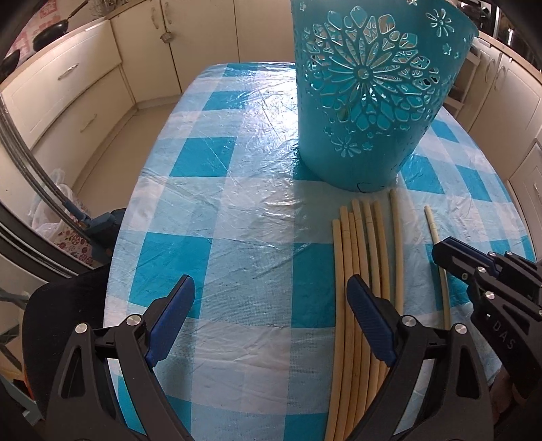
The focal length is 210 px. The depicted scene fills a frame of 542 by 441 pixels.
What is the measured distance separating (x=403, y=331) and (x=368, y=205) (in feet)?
0.353

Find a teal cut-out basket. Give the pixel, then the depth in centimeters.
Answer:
(366, 102), 9.1 centimeters

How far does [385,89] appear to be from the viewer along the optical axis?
0.079 meters

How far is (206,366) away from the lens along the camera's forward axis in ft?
0.316

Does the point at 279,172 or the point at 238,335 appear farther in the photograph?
the point at 279,172

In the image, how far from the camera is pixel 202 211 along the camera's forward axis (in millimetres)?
153

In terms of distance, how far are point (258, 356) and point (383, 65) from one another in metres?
0.166

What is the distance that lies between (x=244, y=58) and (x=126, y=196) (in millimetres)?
852

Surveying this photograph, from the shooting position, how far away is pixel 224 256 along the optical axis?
13.5 centimetres

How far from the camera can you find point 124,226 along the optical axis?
0.145 metres

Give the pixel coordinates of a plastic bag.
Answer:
(55, 218)

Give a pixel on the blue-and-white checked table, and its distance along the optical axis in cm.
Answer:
(237, 204), 15.6 cm

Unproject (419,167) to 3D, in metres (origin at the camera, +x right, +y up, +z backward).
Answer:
(0.165, 0.058, -0.180)

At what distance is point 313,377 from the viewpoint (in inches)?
3.67

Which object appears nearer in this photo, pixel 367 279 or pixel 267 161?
pixel 367 279

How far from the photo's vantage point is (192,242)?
140 mm

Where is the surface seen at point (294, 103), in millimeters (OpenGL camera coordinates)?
(32, 146, -231)

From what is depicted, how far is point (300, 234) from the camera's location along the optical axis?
143 millimetres

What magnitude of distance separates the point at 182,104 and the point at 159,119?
0.998 meters

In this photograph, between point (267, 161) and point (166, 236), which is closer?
point (166, 236)
